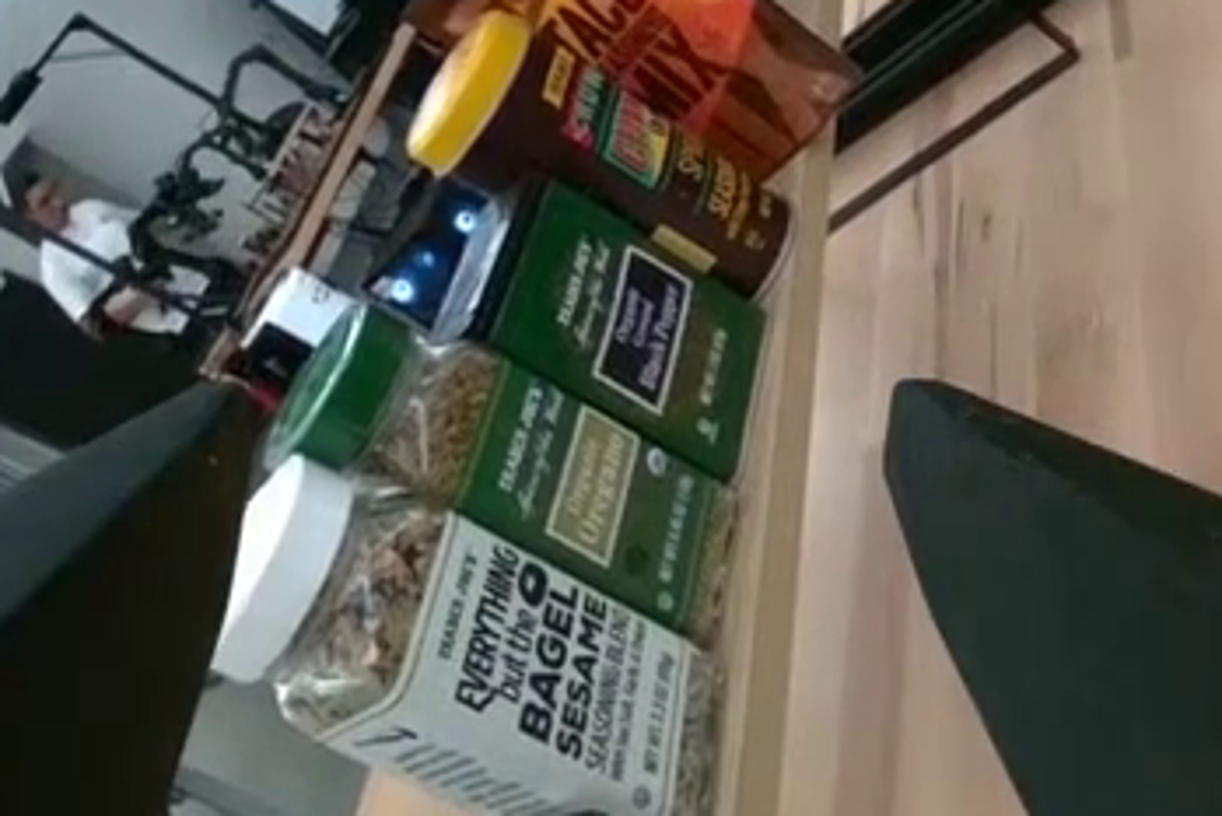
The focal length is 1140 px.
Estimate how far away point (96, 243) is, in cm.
383.6
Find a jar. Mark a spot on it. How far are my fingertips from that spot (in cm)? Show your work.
Where the fingertips would meet: pixel (585, 442), depth ~ 11.0 cm
Jar: pixel (453, 660), depth ~ 21.6 cm
Ahead = object depth - fingertip depth = 21.6 - 11.0 = 10.6 cm
Right of the fingertips ~ -1.5 cm
Down from the fingertips ~ 6.0 cm
Straight-line distance = sqrt(ahead**2 + right**2 + down**2) = sqrt(10.6**2 + (-1.5)**2 + 6.0**2) = 12.3 cm
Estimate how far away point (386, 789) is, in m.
0.371
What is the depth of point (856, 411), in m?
0.514
